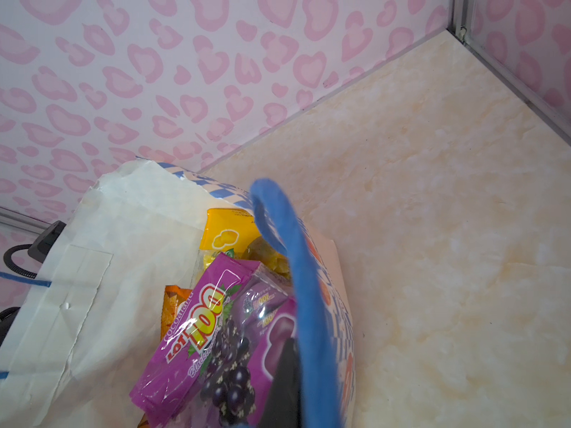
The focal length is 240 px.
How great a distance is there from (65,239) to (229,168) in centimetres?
37.4

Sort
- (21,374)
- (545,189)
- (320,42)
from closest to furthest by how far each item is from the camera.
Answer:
(21,374) → (545,189) → (320,42)

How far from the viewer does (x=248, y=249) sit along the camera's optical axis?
0.27 m

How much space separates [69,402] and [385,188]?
0.45m

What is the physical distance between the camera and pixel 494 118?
34.1cm

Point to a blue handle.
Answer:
(293, 258)

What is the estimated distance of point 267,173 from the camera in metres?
0.53

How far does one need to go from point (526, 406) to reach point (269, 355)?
265 millimetres

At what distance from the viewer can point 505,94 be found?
1.140ft

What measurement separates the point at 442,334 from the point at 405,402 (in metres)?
0.08

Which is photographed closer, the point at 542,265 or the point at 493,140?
the point at 542,265

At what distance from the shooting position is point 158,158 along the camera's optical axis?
2.108ft

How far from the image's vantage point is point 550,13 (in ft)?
1.02

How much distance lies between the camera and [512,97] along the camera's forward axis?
1.117 ft

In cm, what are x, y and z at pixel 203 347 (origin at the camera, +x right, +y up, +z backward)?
(-6.8, -10.5, -20.3)

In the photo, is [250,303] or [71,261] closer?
[250,303]

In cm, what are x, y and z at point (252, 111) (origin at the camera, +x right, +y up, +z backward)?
(-7.6, 22.9, -57.6)

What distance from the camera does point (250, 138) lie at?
0.63 m
